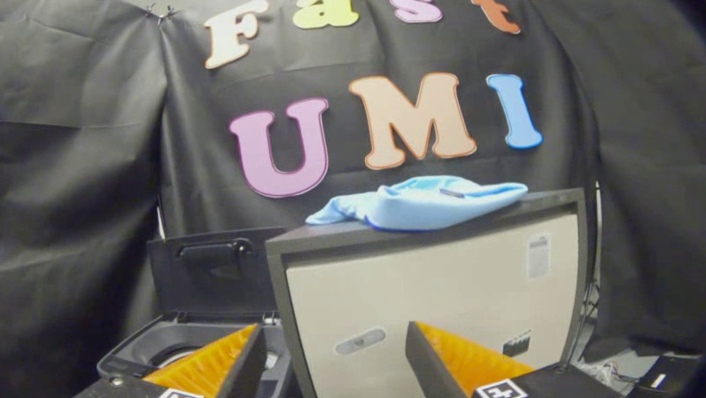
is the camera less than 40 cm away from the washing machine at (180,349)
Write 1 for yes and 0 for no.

0

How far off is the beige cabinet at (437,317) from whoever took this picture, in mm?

Approximately 255 mm.

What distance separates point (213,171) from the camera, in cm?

Approximately 78.9 cm.

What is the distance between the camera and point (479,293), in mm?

Approximately 257 mm.

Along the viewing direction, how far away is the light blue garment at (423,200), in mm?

Approximately 228 mm.

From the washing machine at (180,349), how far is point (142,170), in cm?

Approximately 55.1 cm.

